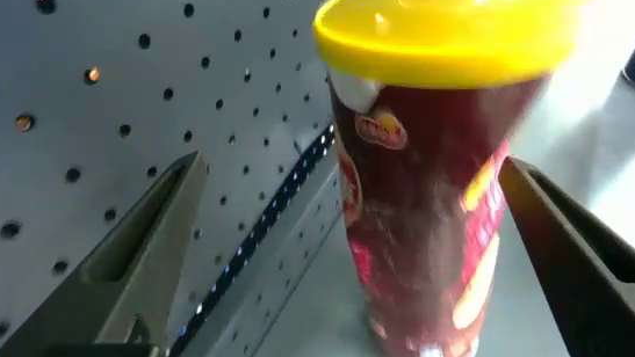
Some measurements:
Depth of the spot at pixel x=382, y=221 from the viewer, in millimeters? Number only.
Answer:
142
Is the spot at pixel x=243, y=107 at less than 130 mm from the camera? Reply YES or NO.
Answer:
NO
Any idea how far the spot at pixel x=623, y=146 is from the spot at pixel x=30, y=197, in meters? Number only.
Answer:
0.405
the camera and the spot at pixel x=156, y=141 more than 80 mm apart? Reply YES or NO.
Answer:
YES
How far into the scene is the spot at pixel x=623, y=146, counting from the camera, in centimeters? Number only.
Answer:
31.8
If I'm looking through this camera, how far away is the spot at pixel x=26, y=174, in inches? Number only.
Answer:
5.0
